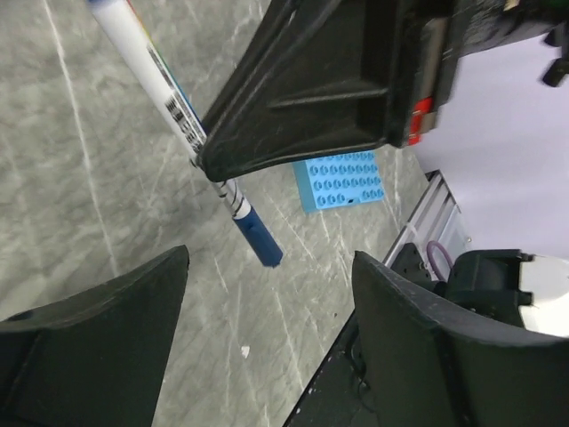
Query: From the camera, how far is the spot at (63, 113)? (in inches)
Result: ~9.1 inches
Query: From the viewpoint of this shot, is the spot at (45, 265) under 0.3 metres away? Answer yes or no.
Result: yes
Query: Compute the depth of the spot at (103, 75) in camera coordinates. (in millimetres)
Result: ~254 millimetres
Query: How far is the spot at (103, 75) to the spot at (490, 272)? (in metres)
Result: ~0.369 metres
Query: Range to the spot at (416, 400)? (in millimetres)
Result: ~77 millimetres
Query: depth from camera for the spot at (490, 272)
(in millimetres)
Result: ~324 millimetres
